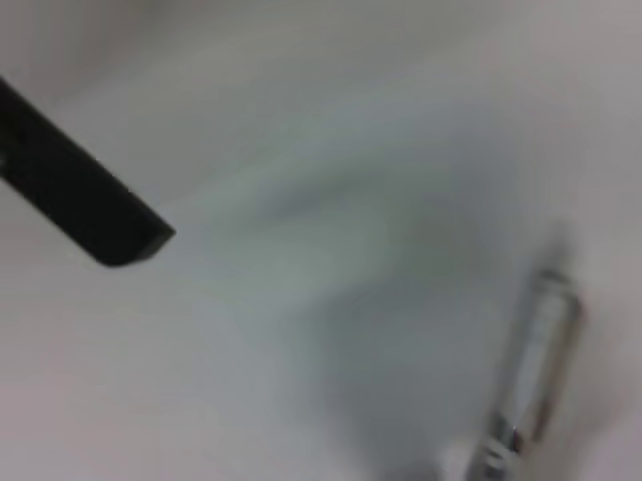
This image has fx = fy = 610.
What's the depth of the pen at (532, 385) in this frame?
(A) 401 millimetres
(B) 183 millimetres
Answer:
B
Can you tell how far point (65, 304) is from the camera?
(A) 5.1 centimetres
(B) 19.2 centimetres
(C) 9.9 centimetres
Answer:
B
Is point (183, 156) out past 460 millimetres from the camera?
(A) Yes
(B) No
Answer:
B
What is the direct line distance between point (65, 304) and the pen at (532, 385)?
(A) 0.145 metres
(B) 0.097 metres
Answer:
A
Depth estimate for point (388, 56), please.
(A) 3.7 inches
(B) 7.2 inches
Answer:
B
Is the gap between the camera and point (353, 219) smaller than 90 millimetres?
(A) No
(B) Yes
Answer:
A
